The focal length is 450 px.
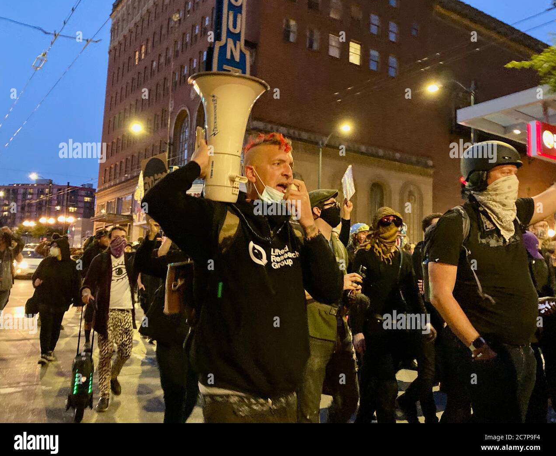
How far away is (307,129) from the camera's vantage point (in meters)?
30.2

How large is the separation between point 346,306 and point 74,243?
202ft

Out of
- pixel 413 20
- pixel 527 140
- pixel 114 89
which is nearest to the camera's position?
pixel 527 140

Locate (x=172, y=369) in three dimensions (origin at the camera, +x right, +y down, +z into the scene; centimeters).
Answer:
(-95, 128, 404)

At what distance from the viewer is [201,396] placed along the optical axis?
2.07 metres

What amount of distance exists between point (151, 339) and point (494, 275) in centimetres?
327

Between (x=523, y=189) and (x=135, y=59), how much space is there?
4114cm

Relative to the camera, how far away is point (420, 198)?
3434 cm

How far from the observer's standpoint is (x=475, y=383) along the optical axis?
2.67 m

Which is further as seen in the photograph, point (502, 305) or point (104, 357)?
point (104, 357)

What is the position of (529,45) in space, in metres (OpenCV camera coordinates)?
(23.69, -17.17, 42.27)

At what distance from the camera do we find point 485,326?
266cm

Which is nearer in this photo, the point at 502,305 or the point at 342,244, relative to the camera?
the point at 502,305

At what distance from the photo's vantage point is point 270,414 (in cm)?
202

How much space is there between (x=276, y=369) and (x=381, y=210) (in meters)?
3.09

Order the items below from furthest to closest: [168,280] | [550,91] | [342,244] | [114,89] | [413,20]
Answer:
1. [114,89]
2. [413,20]
3. [550,91]
4. [342,244]
5. [168,280]

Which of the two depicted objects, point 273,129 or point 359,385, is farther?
point 273,129

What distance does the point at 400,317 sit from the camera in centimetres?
430

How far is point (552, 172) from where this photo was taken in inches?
1630

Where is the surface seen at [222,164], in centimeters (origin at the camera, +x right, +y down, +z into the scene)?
(-28, -33, 229)

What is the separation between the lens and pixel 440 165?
3647 cm

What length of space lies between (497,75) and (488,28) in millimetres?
4144
